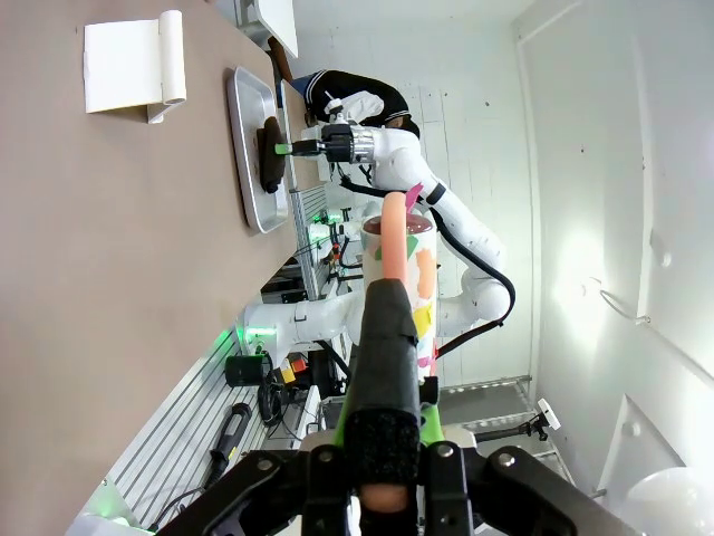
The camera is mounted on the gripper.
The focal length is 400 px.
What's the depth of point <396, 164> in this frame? The depth is 3.1 ft.
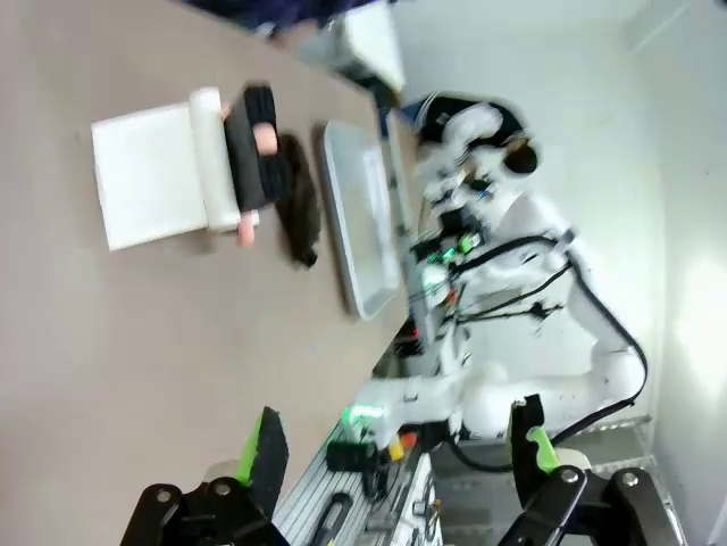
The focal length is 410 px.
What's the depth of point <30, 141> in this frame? The depth is 0.7 ft.
